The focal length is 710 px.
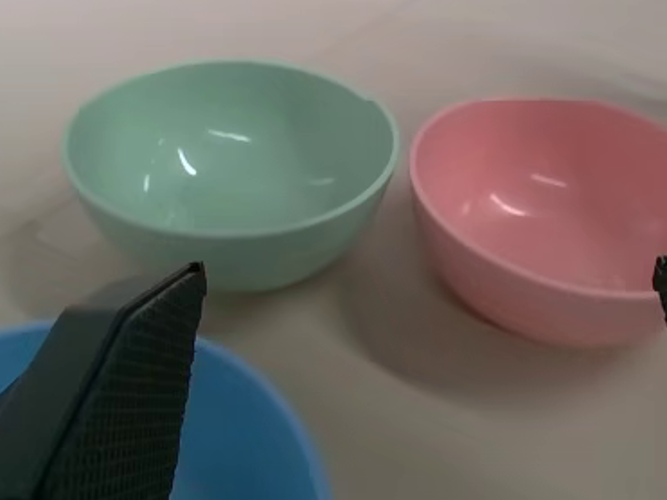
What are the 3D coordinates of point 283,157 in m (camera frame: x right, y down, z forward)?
(-0.024, -0.045, 0.347)

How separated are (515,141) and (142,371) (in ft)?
0.939

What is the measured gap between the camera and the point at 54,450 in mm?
62

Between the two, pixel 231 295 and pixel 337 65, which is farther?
pixel 337 65

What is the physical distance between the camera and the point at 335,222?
0.258 metres

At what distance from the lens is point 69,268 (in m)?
0.309

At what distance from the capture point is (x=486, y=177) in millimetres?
336

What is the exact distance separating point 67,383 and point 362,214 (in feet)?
0.669

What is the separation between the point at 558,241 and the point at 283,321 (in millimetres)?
131

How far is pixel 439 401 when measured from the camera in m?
0.252

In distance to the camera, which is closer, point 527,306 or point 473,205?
point 527,306

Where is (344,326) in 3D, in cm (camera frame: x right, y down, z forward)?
(0.4, 3.0, 27.9)

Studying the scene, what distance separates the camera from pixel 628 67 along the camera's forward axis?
18.51 inches

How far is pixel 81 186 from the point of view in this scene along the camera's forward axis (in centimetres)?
26.2

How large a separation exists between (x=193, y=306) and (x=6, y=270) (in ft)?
0.793

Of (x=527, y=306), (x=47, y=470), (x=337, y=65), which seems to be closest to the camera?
(x=47, y=470)

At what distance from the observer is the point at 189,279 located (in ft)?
0.318

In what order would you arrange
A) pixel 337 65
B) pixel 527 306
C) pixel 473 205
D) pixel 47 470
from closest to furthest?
pixel 47 470 < pixel 527 306 < pixel 473 205 < pixel 337 65

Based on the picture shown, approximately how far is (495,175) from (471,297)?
0.322ft

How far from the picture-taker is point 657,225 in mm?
304

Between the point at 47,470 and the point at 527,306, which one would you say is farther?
the point at 527,306

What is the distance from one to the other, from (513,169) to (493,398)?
132 millimetres

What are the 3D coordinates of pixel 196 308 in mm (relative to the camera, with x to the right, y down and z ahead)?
(-19, 8, 101)
